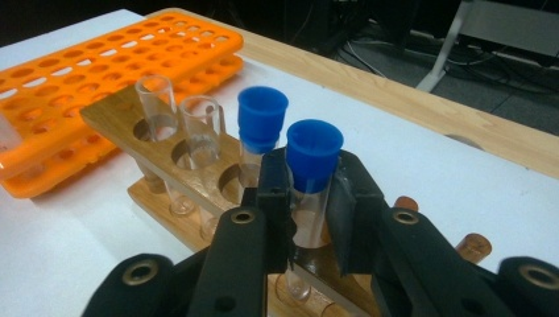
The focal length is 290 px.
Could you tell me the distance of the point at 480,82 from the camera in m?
1.479

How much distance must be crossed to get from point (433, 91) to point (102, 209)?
1.554 metres

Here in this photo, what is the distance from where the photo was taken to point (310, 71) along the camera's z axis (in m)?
0.386

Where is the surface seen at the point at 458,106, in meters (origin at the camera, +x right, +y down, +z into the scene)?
(0.210, -0.061, 0.334)

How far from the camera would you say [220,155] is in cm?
12.9

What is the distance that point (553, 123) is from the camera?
125.4cm

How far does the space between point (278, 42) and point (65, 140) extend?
1.096 feet

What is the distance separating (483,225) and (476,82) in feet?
5.293

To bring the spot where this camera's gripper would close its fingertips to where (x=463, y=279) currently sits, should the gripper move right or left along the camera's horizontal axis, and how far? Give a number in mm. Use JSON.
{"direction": "right", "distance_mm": 24}

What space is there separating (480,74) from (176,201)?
1833mm

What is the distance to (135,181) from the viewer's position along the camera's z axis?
0.229 m

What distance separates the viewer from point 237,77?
0.336 metres

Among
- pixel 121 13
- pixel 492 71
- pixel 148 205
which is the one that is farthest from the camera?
pixel 492 71

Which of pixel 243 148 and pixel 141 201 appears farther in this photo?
pixel 141 201

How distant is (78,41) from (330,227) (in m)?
0.473

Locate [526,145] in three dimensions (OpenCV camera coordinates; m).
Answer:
(0.250, -0.012, 0.288)

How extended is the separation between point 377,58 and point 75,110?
1.720m

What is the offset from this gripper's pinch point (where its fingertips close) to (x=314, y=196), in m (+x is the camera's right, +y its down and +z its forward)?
(0.001, 0.004, -0.034)

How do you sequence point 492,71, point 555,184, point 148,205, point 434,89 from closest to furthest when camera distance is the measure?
point 148,205 < point 555,184 < point 434,89 < point 492,71

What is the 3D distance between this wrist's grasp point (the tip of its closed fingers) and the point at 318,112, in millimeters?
188

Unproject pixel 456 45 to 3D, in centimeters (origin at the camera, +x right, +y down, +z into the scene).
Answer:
(109.6, -69.2, 175.2)

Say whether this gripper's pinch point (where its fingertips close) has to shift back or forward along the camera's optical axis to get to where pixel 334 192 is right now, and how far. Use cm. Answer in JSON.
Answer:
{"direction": "back", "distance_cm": 3.1}

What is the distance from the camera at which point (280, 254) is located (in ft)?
0.260

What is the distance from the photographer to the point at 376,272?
0.072 m

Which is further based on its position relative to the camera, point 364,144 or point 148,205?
point 364,144

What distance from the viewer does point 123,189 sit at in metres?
0.223
